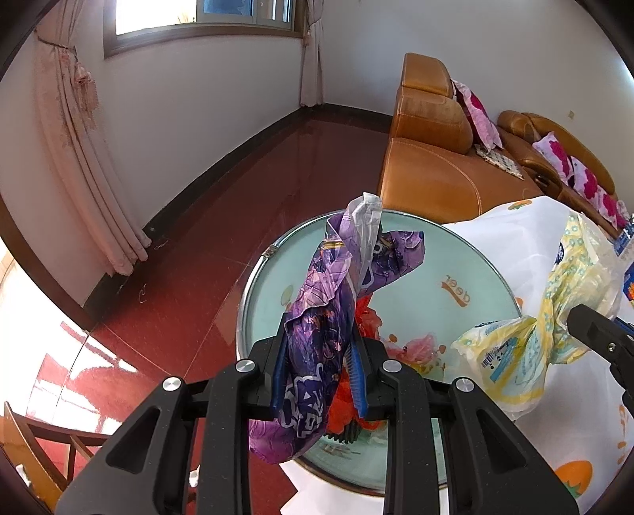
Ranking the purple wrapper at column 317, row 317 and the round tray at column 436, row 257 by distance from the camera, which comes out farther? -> The round tray is farther.
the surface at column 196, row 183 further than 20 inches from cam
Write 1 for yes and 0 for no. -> 1
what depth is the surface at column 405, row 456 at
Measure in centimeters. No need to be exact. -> 4 centimeters from the camera.
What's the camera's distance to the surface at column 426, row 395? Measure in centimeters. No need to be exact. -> It's 6 centimeters away.
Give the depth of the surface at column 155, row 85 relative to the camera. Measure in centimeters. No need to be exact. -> The camera is 62 centimeters from the surface at column 155, row 85.
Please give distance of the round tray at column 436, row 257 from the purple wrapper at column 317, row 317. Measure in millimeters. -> 174 millimeters or so.
